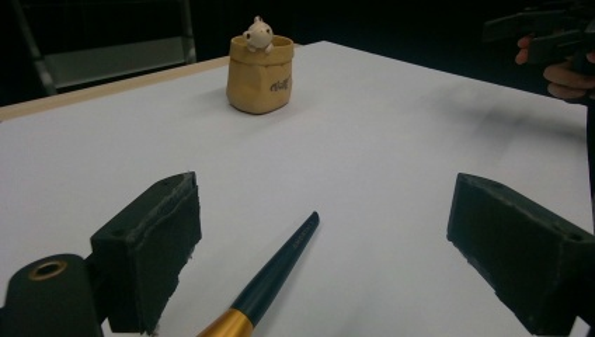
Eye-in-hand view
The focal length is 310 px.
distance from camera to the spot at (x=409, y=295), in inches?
7 in
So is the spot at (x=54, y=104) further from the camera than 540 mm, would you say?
nope
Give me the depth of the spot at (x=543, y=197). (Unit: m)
0.28 m
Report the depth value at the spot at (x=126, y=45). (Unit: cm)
160 cm
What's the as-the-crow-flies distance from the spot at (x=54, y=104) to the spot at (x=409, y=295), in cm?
48 cm
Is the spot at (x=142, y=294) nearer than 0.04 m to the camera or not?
nope
